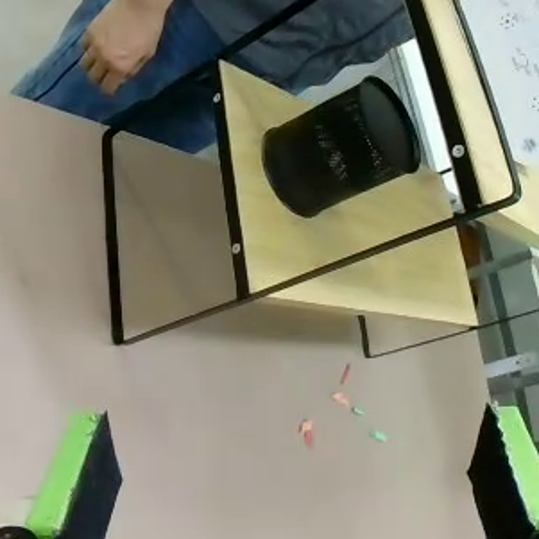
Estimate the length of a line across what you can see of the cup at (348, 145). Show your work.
Actual size ≈ 12.2 cm
Edges: (270, 185), (409, 115)
Size in pixels = √((409 - 270)² + (185 - 115)²) = 156 px
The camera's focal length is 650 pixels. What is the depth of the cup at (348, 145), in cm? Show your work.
Depth = focal length · actual size / size in pixels = 650 · 12.2 / 156 = 50.8 cm
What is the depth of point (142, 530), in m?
0.50
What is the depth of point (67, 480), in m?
0.11
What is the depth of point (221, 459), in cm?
59.3
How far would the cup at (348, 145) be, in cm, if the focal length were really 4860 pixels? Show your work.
Depth = focal length · actual size / size in pixels = 4860 · 12.2 / 156 = 380.1 cm
